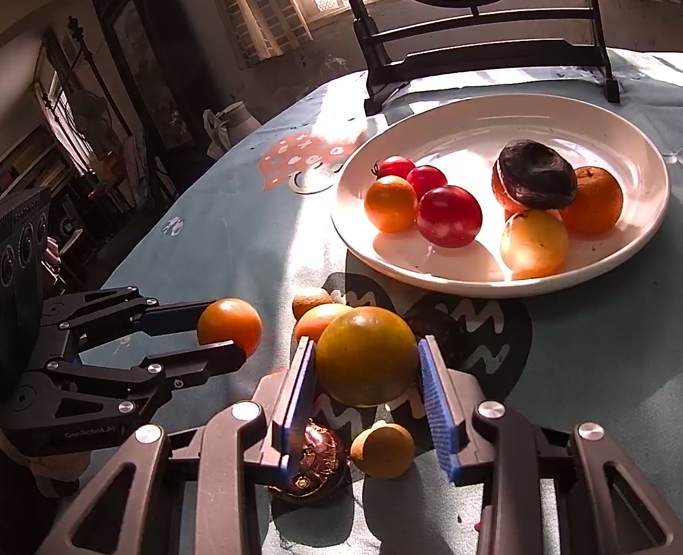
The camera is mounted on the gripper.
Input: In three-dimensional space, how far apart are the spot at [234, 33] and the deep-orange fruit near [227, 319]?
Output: 129.9 cm
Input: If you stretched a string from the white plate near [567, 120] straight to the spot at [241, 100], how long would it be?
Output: 153.9 cm
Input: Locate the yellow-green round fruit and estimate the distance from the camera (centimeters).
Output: [366, 348], 10.9 cm
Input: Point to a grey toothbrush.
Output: no grey toothbrush in view
